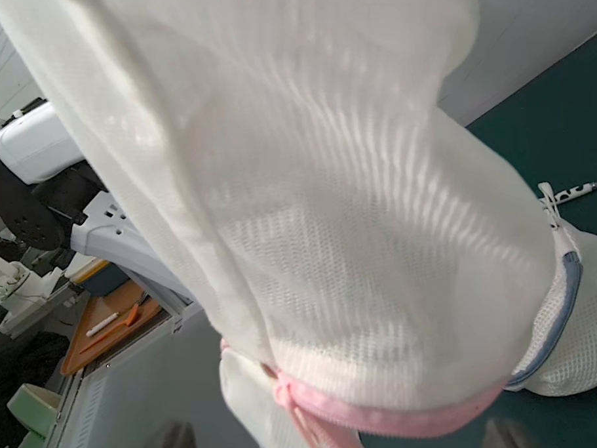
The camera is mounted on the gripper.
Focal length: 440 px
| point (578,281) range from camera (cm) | 35.1 |
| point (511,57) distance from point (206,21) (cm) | 80.5 |
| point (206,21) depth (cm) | 7.5 |
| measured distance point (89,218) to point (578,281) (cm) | 47.1 |
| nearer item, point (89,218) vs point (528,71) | point (89,218) |
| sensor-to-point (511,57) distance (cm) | 73.5 |
